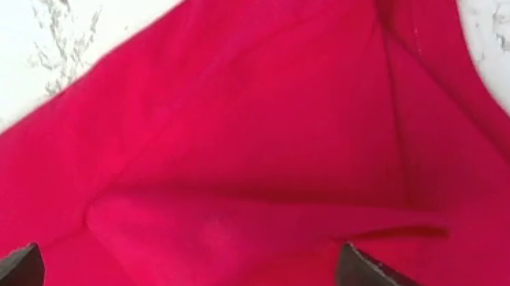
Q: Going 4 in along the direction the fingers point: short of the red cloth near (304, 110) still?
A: Yes.
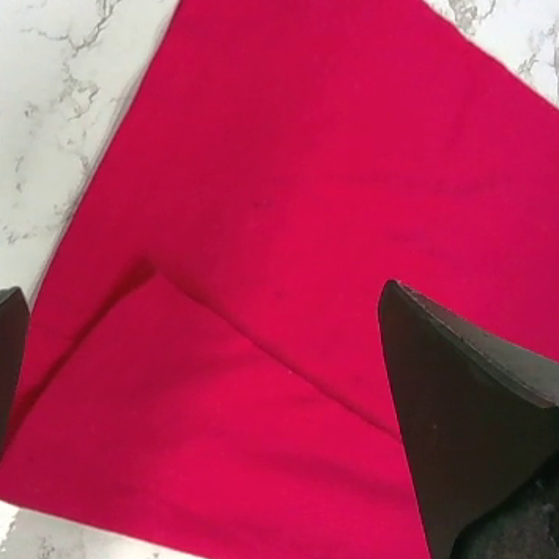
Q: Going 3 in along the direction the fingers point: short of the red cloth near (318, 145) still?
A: Yes.
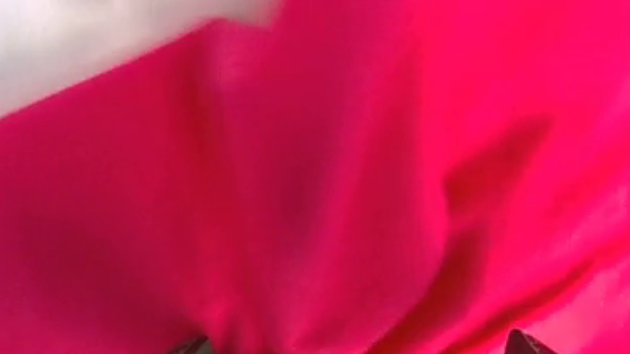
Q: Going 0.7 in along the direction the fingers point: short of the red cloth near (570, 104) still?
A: Yes.
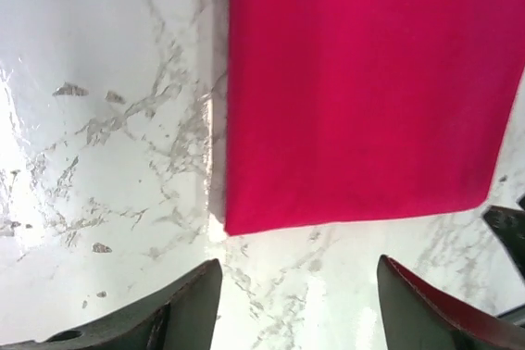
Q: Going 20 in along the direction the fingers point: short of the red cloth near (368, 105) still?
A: No.
